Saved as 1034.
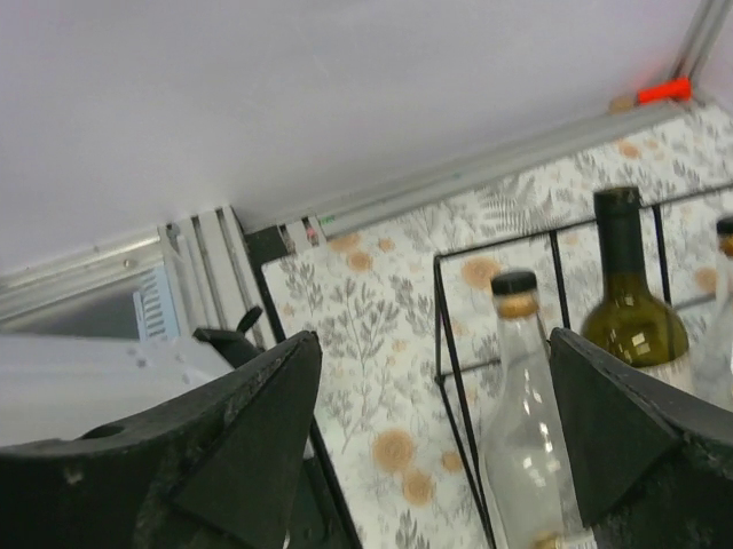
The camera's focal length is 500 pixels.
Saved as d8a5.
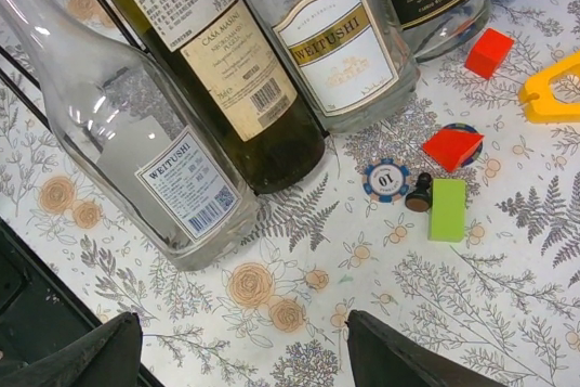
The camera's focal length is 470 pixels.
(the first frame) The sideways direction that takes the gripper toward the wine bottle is right.
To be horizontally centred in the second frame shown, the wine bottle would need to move right.
